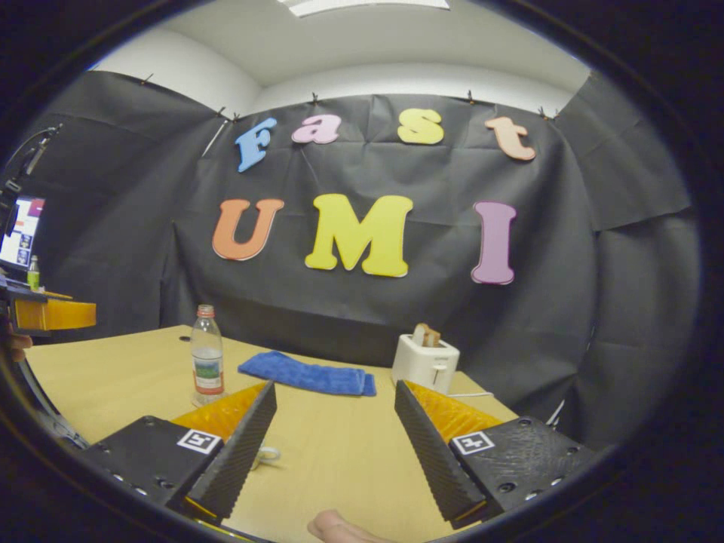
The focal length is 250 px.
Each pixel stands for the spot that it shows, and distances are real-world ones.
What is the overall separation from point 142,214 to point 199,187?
1.171 ft

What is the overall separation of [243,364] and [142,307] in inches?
29.59

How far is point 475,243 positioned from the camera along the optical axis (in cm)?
75.1

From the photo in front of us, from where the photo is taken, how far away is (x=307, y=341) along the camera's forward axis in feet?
2.853

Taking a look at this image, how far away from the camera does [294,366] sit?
67.7 cm

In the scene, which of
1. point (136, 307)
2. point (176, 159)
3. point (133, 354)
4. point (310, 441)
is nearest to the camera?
point (310, 441)

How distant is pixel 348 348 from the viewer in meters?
0.840

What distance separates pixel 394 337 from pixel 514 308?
42.7cm

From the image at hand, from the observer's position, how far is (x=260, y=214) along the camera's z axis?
97.0 cm

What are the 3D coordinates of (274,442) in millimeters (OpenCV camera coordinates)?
(-140, 327, 305)

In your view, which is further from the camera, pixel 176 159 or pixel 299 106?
pixel 299 106

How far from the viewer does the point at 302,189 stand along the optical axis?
37.86 inches

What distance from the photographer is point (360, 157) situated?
3.004 feet

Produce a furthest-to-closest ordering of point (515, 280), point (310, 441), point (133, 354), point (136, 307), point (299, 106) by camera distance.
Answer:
1. point (299, 106)
2. point (136, 307)
3. point (515, 280)
4. point (133, 354)
5. point (310, 441)

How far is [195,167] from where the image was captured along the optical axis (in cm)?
103.4

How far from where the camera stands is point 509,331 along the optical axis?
70.3 centimetres

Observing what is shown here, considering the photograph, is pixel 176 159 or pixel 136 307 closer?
pixel 136 307

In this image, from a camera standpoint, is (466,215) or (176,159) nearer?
(466,215)

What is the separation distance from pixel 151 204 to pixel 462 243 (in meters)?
1.332

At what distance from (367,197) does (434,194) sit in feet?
0.784

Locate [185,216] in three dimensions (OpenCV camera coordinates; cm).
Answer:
(-87.9, -34.6, 100.2)

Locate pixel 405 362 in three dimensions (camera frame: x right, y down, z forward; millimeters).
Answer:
(125, 277, 632)

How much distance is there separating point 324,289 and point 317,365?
11.80 inches
